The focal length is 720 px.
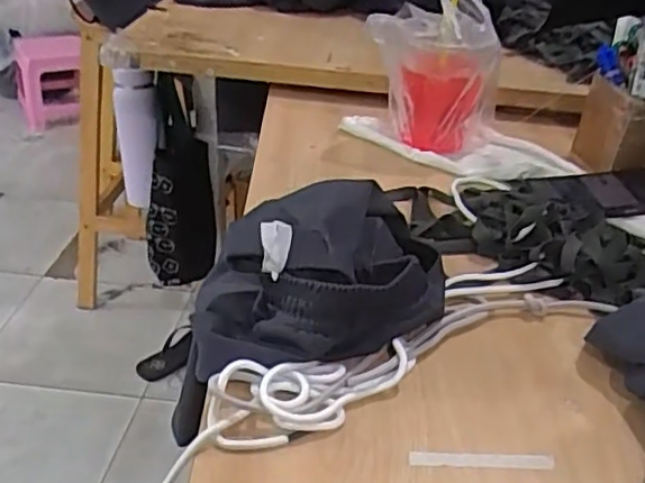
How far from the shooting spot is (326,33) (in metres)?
1.16

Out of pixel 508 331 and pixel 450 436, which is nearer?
pixel 450 436

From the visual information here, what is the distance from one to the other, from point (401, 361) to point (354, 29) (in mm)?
775

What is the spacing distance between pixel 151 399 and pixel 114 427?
99 mm

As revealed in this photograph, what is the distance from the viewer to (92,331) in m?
1.77

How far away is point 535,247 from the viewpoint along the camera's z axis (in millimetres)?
657

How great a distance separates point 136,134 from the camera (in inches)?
51.13

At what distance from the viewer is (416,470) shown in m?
0.47

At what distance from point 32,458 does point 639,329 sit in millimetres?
1283

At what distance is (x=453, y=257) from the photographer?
2.279 feet

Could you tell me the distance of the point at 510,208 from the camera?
0.72m

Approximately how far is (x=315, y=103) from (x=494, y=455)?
2.062ft

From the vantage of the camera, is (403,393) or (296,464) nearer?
(296,464)

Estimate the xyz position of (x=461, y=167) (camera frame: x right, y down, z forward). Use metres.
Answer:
(0.163, -0.086, 0.845)

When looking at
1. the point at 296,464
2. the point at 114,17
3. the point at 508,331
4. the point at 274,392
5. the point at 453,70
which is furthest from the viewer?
the point at 114,17

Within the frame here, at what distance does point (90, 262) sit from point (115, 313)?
0.15 metres

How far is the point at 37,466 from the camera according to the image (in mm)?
1419

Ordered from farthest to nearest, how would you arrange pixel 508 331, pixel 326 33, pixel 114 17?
1. pixel 114 17
2. pixel 326 33
3. pixel 508 331

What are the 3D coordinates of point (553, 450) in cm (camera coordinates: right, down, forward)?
(16.0, 14.5, 48.4)

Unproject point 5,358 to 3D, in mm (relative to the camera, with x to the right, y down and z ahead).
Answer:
(-730, 272, 1670)

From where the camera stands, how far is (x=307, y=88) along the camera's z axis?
1014 millimetres

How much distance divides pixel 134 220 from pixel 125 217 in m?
0.02

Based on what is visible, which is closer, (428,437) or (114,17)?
(428,437)
